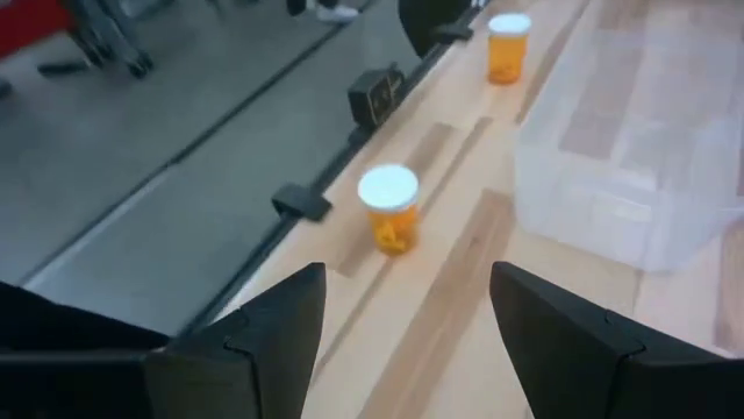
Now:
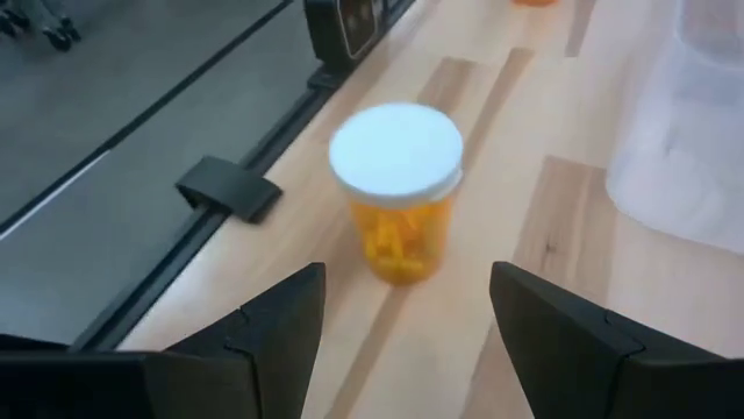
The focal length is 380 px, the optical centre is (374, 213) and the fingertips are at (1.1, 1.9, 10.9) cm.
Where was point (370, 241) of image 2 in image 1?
[379, 233]
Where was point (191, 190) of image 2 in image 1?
[279, 202]
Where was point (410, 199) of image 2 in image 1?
[395, 209]
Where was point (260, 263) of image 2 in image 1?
[320, 244]
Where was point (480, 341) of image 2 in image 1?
[425, 292]
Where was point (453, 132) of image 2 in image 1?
[415, 179]
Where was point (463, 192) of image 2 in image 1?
[433, 207]
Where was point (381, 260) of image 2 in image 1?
[384, 243]
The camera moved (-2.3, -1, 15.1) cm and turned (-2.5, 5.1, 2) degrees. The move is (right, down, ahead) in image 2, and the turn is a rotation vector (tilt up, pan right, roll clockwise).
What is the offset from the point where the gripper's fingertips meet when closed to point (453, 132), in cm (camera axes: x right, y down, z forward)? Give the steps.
In image 1: (415, 179)
Lens distortion: small
Without the rotation = (415, 179) rotated by (2.5, -5.1, -2) degrees = (380, 162)
Shift in x = 380 - 453 = -73 px
Pixels from centre = 380 - 374 = 6 px
Depth = (focal length * move right - pixels from centre * move ahead) / shift = (380 * (-2.3) - 6 * 15.1) / (-73) = (-874 - 90.6) / (-73) = -964.6 / (-73) = 13.2 cm
Right of the camera = (x - centre x) * depth / focal length = (453 - 374) * 13.2 / 380 = 2.7 cm
Down from the camera = (y - centre y) * depth / focal length = (132 - 213) * 13.2 / 380 = -2.8 cm
Offset = (right, down, depth) - fingertips = (2.7, -2.8, 13.2) - (1.1, 1.9, 10.9) = (1.6, -4.7, 2.3) cm
Between the fingers? no
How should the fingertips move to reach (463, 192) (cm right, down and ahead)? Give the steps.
In image 1: (433, 207)
Lens distortion: small
Without the rotation = (433, 207) rotated by (2.5, -5.1, -2) degrees = (398, 189)
Shift in x = 398 - 463 = -65 px
Pixels from centre = 398 - 374 = 24 px
Depth = (focal length * move right - pixels from centre * move ahead) / shift = (380 * (-2.3) - 24 * 15.1) / (-65) = (-874 - 362.4) / (-65) = -1236.4 / (-65) = 19.0 cm
Right of the camera = (x - centre x) * depth / focal length = (463 - 374) * 19.0 / 380 = 4.5 cm
Down from the camera = (y - centre y) * depth / focal length = (192 - 213) * 19.0 / 380 = -1.1 cm
Offset = (right, down, depth) - fingertips = (4.5, -1.1, 19.0) - (1.1, 1.9, 10.9) = (3.4, -3.0, 8.1) cm
Between the fingers? no
